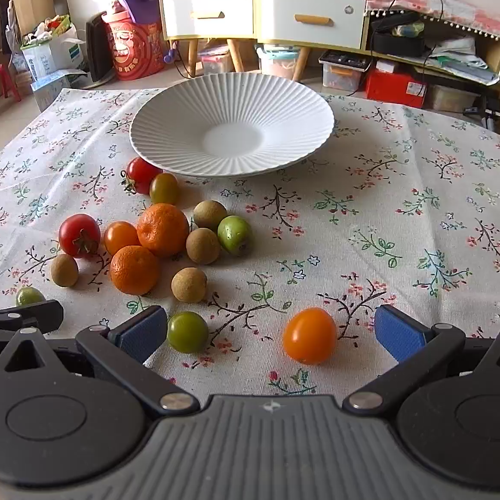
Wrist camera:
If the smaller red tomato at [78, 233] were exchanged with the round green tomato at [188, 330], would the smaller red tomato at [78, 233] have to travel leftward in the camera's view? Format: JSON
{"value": "no"}
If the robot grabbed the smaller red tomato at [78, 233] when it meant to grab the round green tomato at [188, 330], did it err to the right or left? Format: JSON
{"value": "left"}
